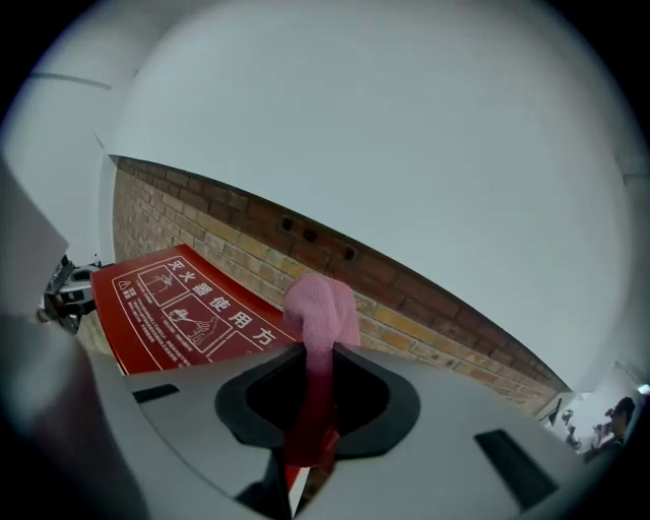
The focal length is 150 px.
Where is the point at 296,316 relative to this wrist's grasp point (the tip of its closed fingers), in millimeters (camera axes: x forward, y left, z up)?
(3, 12, 18)

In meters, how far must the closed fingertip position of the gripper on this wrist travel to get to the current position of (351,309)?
0.038

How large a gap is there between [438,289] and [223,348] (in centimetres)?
50.0

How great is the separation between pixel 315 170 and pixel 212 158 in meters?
0.270

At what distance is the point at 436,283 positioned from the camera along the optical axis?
0.245 m

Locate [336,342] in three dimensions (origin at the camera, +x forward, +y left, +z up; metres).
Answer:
(0.100, -0.010, -0.051)

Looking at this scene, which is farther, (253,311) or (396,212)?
(396,212)

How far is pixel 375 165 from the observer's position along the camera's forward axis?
220mm

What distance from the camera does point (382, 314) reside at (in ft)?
1.425

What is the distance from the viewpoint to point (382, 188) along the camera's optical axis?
22.8cm

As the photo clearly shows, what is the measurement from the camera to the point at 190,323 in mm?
142

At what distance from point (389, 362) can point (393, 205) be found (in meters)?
0.238

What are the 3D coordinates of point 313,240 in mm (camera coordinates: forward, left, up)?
(423, 23, 80)

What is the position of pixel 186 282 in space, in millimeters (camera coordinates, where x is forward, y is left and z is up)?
(184, 200, -21)

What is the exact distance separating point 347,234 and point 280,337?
193 millimetres

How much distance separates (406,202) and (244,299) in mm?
301

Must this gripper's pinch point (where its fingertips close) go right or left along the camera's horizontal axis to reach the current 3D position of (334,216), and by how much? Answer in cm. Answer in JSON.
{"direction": "right", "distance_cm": 3.0}

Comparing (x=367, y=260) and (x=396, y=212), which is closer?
(x=396, y=212)

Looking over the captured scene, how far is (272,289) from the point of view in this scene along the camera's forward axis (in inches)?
19.61

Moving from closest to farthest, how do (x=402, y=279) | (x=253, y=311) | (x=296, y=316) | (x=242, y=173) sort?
(x=296, y=316) < (x=253, y=311) < (x=242, y=173) < (x=402, y=279)

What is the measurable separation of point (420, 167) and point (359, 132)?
0.398 ft

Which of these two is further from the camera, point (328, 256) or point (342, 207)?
point (328, 256)

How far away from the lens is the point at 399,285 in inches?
15.77

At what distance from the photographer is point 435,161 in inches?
7.65

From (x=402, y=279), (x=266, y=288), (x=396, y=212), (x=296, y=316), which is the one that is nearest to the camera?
(x=296, y=316)

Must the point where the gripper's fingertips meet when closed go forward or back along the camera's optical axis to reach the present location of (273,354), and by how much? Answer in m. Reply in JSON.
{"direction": "back", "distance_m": 0.026}

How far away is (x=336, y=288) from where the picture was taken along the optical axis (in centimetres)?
11.9
